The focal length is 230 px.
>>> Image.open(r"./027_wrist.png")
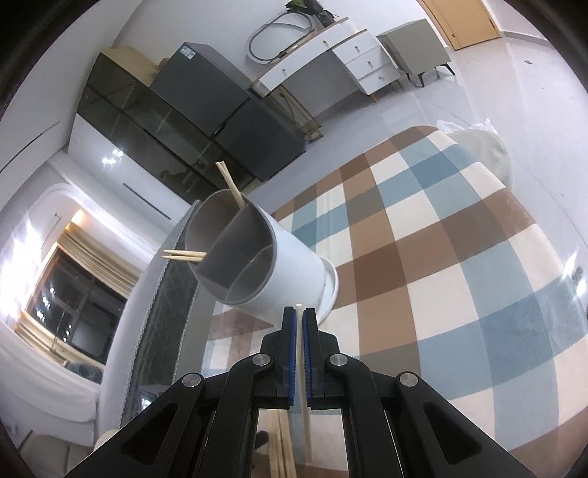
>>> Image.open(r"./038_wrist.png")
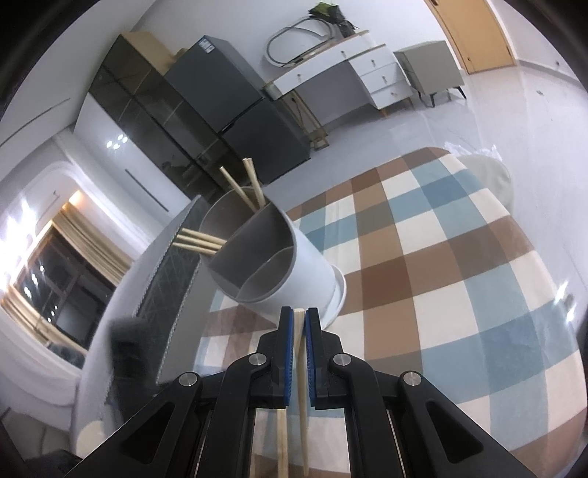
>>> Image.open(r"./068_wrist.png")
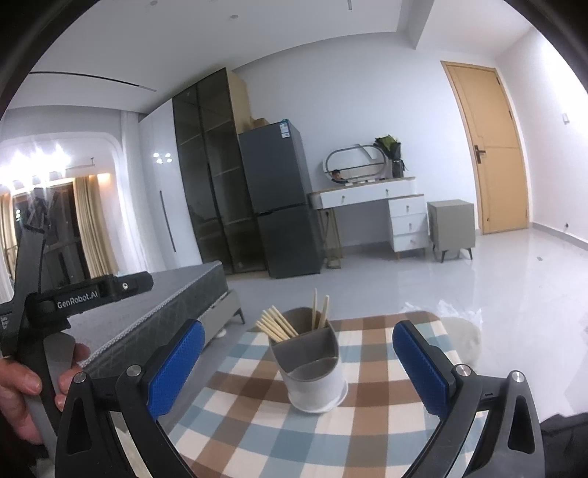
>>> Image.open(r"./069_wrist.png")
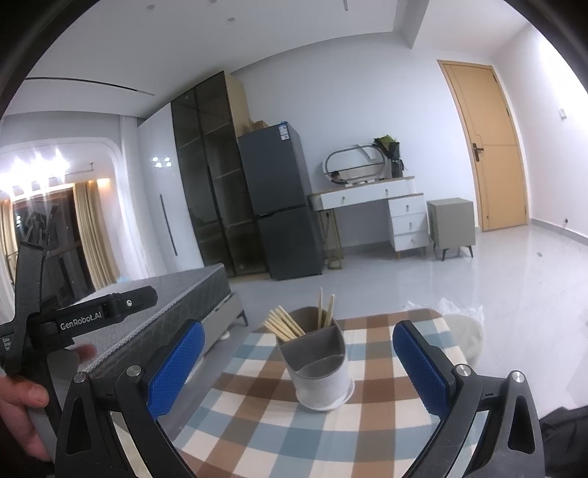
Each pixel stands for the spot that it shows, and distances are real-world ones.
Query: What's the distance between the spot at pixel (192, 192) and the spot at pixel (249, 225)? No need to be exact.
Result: 769 mm
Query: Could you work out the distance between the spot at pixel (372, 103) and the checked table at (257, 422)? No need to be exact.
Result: 2628 mm
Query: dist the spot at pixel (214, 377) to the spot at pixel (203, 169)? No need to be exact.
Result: 1957 mm
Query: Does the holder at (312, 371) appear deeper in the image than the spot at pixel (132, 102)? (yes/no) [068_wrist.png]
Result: no
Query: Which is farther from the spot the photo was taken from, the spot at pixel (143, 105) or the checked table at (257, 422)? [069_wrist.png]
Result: the spot at pixel (143, 105)
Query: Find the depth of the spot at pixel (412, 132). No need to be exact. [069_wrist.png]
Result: 1912 mm
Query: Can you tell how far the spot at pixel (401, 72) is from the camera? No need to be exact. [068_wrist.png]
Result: 1703 mm
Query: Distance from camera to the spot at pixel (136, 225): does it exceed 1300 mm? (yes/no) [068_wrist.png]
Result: yes
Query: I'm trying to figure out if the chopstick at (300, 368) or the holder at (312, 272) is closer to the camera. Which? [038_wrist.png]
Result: the chopstick
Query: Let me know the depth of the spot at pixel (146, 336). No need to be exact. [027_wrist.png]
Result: 649 mm
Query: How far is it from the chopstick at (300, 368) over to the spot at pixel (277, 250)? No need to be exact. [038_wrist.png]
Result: 164 mm
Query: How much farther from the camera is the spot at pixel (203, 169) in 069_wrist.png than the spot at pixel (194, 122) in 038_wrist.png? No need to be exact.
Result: 506 mm
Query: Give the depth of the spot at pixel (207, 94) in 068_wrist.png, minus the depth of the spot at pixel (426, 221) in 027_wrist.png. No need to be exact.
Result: 1568 mm
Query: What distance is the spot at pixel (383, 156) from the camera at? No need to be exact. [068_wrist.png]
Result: 2034 mm
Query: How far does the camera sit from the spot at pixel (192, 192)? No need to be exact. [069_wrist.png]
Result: 2188 mm
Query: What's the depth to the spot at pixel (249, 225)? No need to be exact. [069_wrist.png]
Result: 2161 mm
